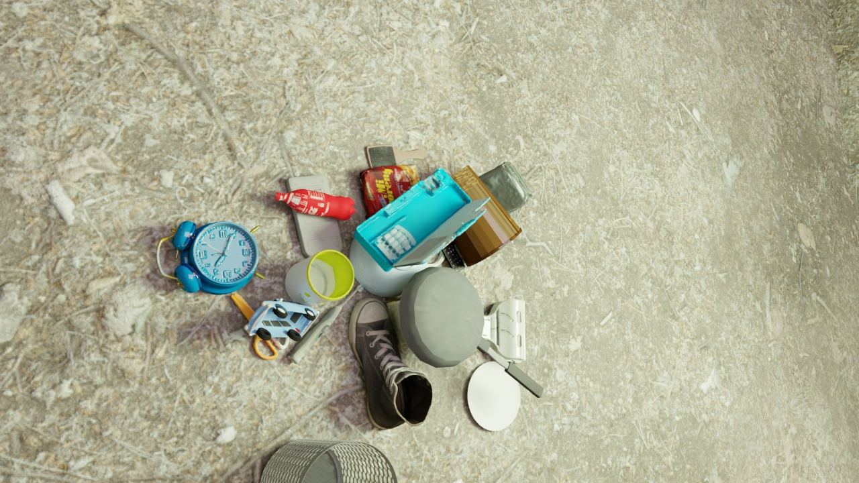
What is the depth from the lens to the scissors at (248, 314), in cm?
100.5
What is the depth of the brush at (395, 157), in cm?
122.1
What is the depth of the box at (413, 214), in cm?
108.2
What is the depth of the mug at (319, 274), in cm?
102.7
